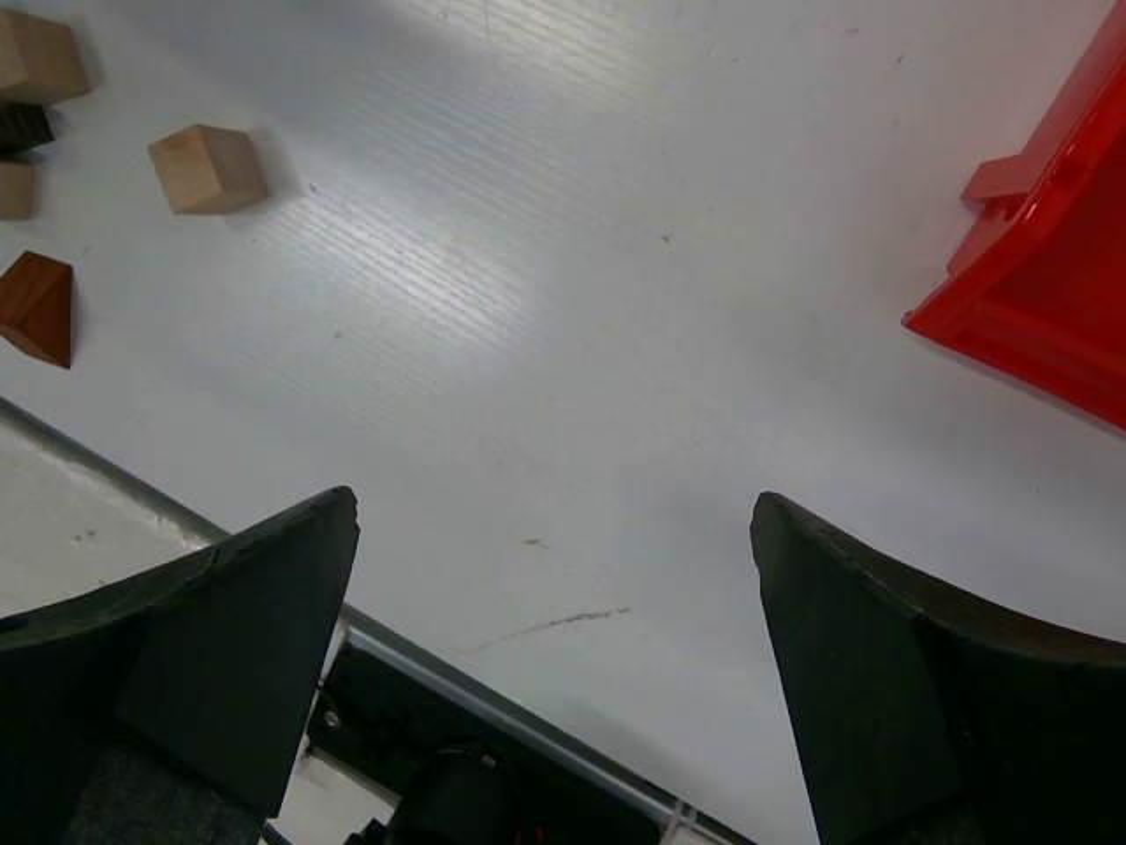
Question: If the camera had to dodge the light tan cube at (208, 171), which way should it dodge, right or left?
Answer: Right

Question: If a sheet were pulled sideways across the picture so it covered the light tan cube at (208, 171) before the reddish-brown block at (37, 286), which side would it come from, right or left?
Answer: Right

